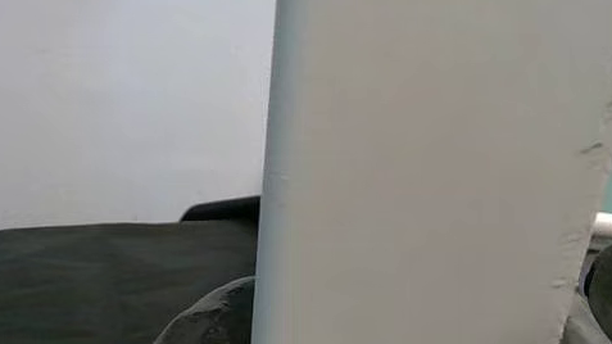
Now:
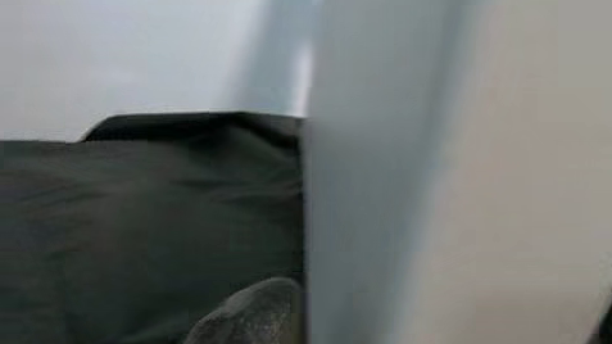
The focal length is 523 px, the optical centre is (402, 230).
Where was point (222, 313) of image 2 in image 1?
on the gripper
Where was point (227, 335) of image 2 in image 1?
on the gripper
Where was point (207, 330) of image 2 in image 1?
on the gripper
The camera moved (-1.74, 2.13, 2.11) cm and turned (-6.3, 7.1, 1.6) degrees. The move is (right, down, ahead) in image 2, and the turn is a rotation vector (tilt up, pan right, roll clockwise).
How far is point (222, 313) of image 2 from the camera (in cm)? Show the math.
In image 1: it moves with the camera, so can't triangulate
Depth by eye ≈ 8.0 cm
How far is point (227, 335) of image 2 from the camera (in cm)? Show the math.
In image 1: it moves with the camera, so can't triangulate
Depth by eye ≈ 7.2 cm
